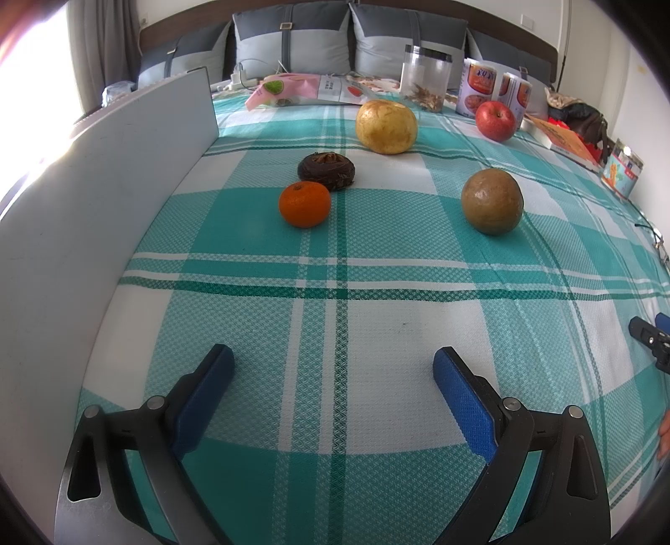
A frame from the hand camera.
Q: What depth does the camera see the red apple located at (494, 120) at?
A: About 26.8 cm.
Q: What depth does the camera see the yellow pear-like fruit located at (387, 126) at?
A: About 20.1 cm.
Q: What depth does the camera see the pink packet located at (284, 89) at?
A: About 31.2 cm.
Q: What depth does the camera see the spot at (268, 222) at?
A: About 16.6 cm.
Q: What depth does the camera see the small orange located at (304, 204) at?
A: About 14.9 cm.
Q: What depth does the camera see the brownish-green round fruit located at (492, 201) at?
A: About 13.9 cm.
